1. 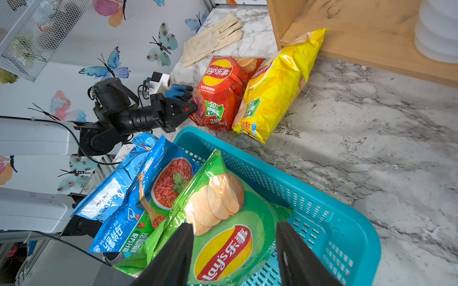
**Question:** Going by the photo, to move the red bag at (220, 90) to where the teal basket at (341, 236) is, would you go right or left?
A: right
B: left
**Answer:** A: right

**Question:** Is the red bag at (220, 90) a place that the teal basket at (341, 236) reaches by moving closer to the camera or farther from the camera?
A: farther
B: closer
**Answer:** A: farther

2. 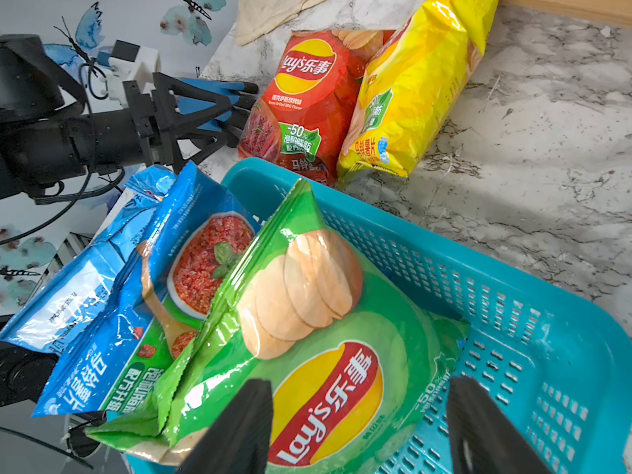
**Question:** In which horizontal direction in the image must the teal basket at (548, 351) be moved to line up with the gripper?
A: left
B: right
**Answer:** A: left

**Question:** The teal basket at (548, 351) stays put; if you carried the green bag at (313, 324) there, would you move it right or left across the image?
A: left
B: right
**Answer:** B: right

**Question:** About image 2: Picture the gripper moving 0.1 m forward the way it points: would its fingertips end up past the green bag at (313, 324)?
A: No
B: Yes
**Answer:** B: Yes

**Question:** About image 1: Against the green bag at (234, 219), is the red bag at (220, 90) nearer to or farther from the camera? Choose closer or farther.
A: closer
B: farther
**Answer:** B: farther

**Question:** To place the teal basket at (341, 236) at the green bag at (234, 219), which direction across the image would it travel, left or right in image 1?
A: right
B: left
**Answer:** B: left

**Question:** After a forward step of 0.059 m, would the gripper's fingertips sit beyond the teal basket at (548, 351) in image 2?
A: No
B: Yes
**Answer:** A: No

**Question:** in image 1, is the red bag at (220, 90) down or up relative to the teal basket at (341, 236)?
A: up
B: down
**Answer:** A: up

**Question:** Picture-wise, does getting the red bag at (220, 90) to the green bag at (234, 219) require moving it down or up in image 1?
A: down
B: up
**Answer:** A: down

